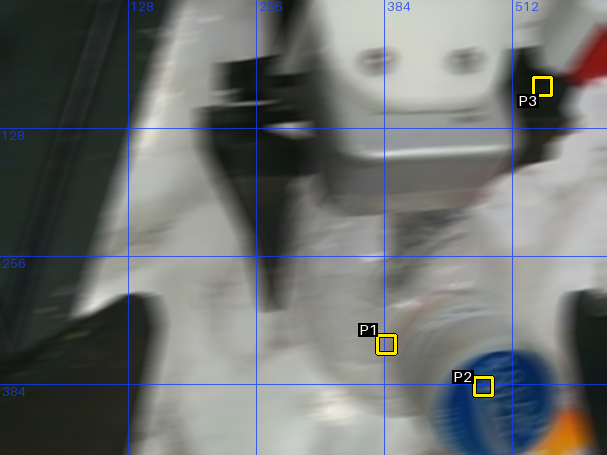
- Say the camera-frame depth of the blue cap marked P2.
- Roughly 5.5 inches.
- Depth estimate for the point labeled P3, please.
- Roughly 6.0 inches.
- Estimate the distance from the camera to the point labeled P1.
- Roughly 6.9 inches.
